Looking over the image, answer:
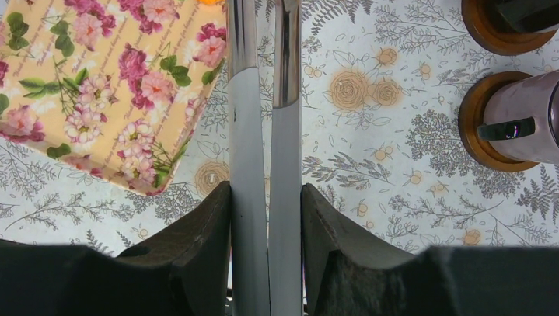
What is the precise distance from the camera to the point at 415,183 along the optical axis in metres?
0.370

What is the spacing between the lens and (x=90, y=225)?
1.120 feet

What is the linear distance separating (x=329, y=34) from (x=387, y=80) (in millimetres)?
80

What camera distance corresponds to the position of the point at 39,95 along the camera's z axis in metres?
0.329

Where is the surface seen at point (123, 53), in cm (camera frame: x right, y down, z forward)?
(-16.0, -10.7, 33.4)

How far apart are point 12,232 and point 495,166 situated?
0.512m

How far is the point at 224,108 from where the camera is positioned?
0.349 metres

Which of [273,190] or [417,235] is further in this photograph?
[417,235]

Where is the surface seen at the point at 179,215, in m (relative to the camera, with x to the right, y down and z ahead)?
(-0.105, 0.060, 0.349)

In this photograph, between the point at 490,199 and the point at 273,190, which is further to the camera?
the point at 490,199

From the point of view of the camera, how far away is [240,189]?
0.428 feet

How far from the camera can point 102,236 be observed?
0.343m

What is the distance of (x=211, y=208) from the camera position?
4.27 inches

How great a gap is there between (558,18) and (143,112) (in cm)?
39.6

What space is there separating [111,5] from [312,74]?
0.219 meters

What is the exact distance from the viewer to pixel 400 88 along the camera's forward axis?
0.366 meters

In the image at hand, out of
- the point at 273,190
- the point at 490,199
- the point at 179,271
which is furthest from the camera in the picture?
the point at 490,199

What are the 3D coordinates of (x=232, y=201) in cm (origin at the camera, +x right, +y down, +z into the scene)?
(-1.8, 1.7, 13.2)

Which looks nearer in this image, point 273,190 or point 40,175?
point 273,190

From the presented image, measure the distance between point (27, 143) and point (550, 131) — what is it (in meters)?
0.471

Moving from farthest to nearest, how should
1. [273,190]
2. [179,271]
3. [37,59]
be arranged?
1. [37,59]
2. [273,190]
3. [179,271]

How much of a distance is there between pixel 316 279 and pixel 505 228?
1.219ft

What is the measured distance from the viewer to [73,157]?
1.086 feet
